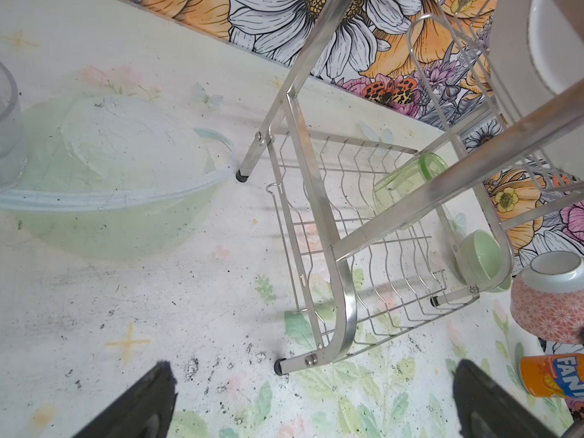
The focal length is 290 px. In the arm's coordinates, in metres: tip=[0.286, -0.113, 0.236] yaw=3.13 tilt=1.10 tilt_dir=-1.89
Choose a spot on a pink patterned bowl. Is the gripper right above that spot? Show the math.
Pink patterned bowl: at (569, 292)
Going straight down, the gripper lands at: (184, 398)
Gap right in the image ≈ 0.333 m
Gap up in the image ≈ 0.089 m
Image right, in the arm's axes = (cos(yaw), sin(yaw)) = (cos(3.13), sin(3.13)) = (-1.000, 0.012)
Image up, in the arm's axes = (-sin(yaw), cos(yaw)) = (-0.012, -1.000)
Move = gap right × image right + gap up × image up = 0.333 × (-1.000, 0.012) + 0.089 × (-0.012, -1.000) = (-0.334, -0.085) m
Goal = tip + move = (0.286, -0.113) + (-0.334, -0.085) = (-0.048, -0.198) m
Length of the move = √((-0.334)² + (-0.085)²) = 0.345 m
Lined up (within 0.02 m)? 0.345 ≥ 0.02, so no
